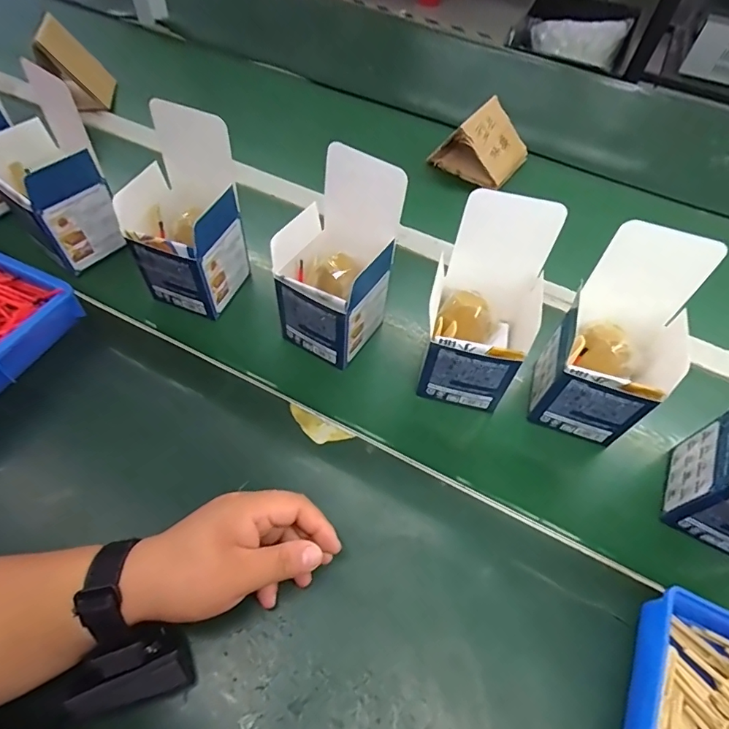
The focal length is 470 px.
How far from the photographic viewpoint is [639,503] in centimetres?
48.0

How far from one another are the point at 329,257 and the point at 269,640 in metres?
0.336

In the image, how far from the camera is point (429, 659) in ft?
1.143

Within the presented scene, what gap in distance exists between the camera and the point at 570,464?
48.6cm

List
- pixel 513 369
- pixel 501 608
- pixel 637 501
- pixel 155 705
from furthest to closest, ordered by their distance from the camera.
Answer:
pixel 637 501 → pixel 513 369 → pixel 501 608 → pixel 155 705

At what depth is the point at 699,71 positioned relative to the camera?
169.6 cm

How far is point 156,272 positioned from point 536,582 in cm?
45.4

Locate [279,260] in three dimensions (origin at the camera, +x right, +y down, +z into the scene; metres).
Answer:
(-0.079, -0.096, 0.432)

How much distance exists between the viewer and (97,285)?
516 millimetres

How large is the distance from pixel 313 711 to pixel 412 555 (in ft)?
0.429

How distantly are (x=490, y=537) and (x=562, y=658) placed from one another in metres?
0.096

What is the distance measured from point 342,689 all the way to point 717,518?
32.0cm

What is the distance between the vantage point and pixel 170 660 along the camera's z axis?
306 millimetres

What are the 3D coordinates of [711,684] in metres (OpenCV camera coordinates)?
(0.251, 0.232, 0.338)

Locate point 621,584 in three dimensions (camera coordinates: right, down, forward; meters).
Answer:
(0.215, 0.183, 0.390)

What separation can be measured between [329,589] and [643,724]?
228mm

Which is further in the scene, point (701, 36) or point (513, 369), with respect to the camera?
point (701, 36)

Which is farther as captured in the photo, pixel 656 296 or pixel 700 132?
pixel 700 132

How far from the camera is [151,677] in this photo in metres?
0.301

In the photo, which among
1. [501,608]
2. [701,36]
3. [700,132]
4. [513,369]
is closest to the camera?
[501,608]

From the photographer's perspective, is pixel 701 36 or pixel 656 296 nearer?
pixel 656 296

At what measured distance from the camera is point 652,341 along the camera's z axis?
42.4 cm

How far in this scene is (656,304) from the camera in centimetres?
40.6
